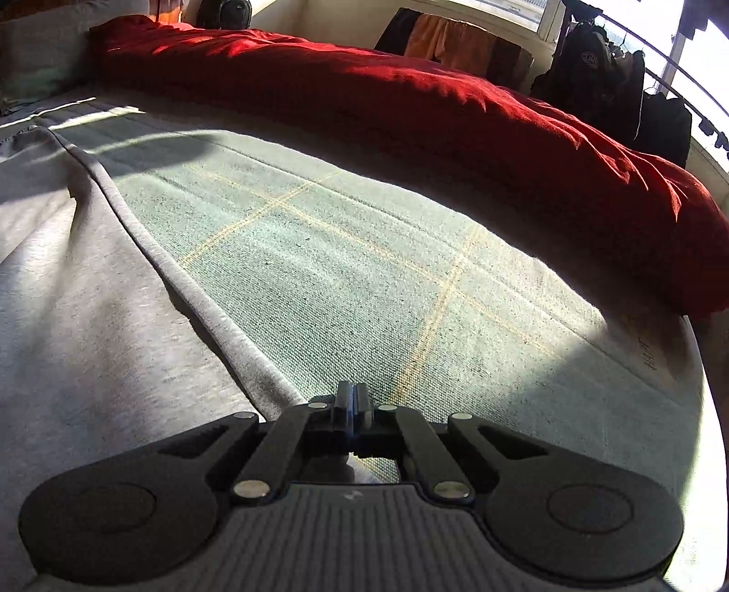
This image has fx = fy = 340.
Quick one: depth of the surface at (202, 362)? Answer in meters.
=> ~0.140 m.
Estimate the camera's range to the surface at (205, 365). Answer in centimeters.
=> ~14.0 cm.
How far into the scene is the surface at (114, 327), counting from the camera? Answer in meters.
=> ~0.141 m.
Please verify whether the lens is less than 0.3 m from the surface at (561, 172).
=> No.
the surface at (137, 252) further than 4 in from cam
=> Yes.
